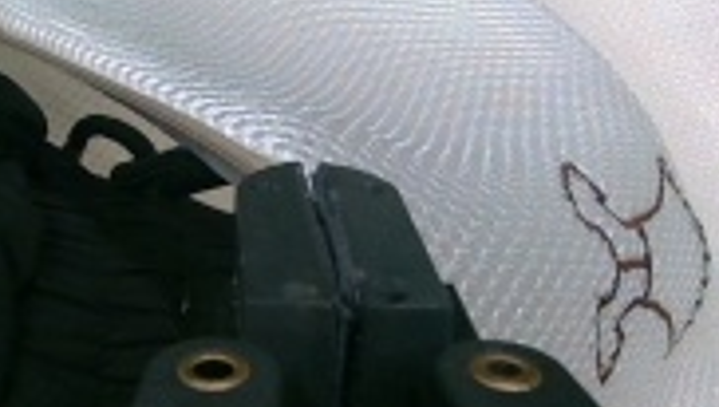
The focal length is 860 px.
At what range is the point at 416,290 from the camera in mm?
84

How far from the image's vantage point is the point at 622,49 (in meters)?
0.356

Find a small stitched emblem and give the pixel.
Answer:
(638,243)

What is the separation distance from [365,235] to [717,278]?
24.4 centimetres

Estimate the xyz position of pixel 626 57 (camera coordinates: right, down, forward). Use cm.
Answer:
(10.3, -5.8, 35.5)

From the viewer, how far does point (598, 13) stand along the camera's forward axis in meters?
0.365

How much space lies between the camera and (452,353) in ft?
0.252

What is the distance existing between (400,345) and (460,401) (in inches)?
0.47

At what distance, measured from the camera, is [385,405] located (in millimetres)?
82

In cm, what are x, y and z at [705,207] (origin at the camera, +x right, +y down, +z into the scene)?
(12.0, 0.1, 32.2)

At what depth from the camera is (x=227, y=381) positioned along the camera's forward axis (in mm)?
71

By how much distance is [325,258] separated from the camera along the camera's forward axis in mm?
89

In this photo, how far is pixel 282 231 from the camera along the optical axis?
3.68 inches
